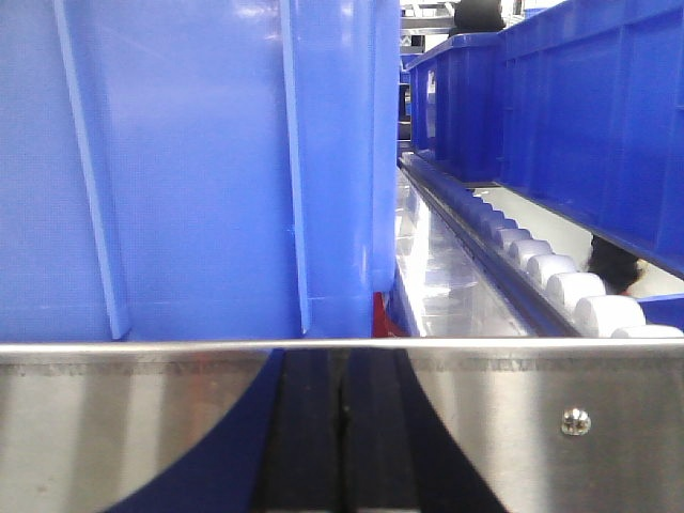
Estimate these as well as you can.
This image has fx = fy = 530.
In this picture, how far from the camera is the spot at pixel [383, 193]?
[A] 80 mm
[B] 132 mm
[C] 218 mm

[C] 218 mm

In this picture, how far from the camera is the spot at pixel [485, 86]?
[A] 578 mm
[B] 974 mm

[A] 578 mm

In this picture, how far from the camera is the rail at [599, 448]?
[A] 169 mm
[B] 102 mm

[A] 169 mm

